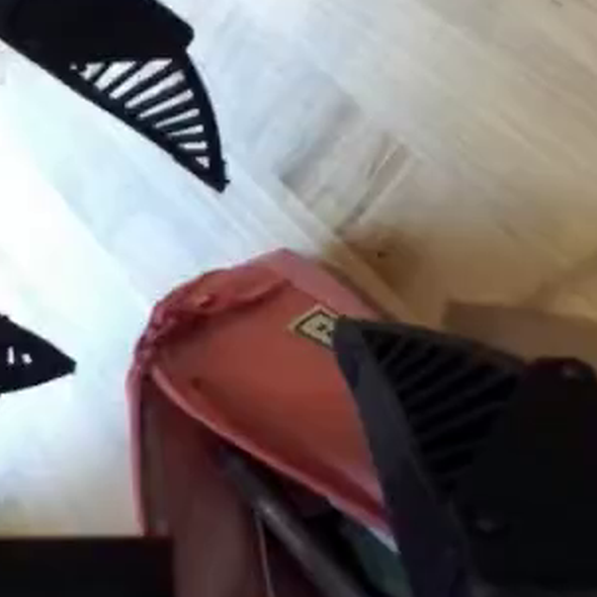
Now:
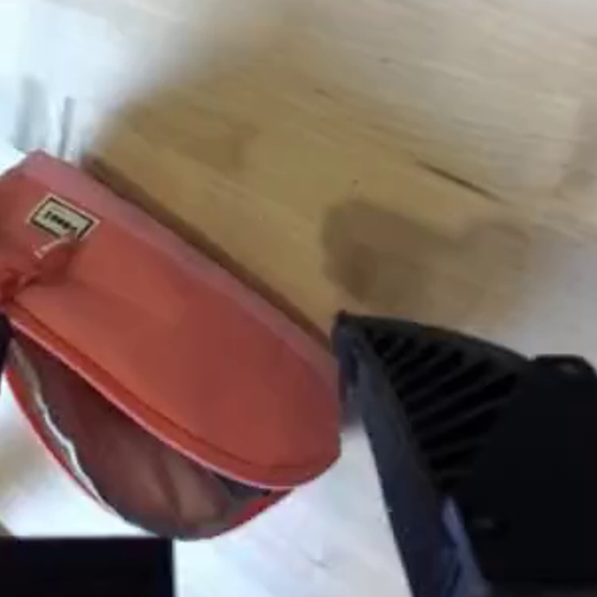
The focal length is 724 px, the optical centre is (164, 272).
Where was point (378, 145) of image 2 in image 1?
out of view
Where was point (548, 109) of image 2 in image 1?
out of view
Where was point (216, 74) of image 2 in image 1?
out of view
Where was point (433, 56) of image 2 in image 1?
out of view
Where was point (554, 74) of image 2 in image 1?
out of view
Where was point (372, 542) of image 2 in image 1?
out of view
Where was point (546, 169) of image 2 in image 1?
out of view
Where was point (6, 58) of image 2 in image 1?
[314, 56]
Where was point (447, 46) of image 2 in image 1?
out of view
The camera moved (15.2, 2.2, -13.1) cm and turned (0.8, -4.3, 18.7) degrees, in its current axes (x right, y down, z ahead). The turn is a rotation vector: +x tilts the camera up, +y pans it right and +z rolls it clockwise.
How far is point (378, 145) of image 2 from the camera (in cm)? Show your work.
In image 1: out of view, so can't triangulate
Depth by eye ≈ 32.1 cm
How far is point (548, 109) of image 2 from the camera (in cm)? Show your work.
In image 1: out of view, so can't triangulate
Depth by eye ≈ 28.0 cm
